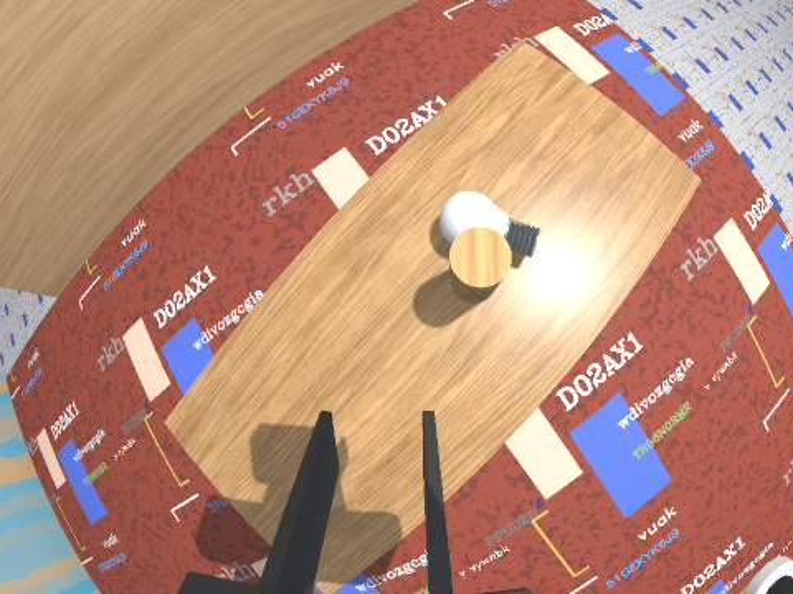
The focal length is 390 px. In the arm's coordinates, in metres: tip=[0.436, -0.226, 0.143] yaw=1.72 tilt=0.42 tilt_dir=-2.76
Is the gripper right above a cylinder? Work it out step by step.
Cylinder: at (478, 263)
Where the gripper would land: (427, 379)
Error right in the picture ≈ 0.038 m
Error up in the picture ≈ 0.075 m
Picture right, in the arm's axes = (cos(yaw), sin(yaw)) = (cos(1.72), sin(1.72)) = (-0.149, 0.989)
Picture up, in the arm's axes = (-sin(yaw), cos(yaw)) = (-0.989, -0.149)
Move = error right * picture right + error up * picture up = 0.038 * (-0.149, 0.989) + 0.075 * (-0.989, -0.149) = (-0.080, 0.026) m
Target = tip + move = (0.436, -0.226) + (-0.080, 0.026) = (0.356, -0.200) m
Length of the move = sqrt((-0.080)^2 + 0.026^2) = 0.084 m
Lined up (within 0.02 m)? 0.084 >= 0.02, so no
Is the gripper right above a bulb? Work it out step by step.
Bulb: at (486, 215)
Where the gripper would land: (427, 379)
Error right in the picture ≈ 0.048 m
Error up in the picture ≈ 0.120 m
Picture right, in the arm's axes = (cos(yaw), sin(yaw)) = (cos(1.72), sin(1.72)) = (-0.149, 0.989)
Picture up, in the arm's axes = (-sin(yaw), cos(yaw)) = (-0.989, -0.149)
Move = error right * picture right + error up * picture up = 0.048 * (-0.149, 0.989) + 0.120 * (-0.989, -0.149) = (-0.126, 0.030) m
Target = tip + move = (0.436, -0.226) + (-0.126, 0.030) = (0.310, -0.196) m
Length of the move = sqrt((-0.126)^2 + 0.030^2) = 0.130 m
Lined up (within 0.02 m)? 0.130 >= 0.02, so no
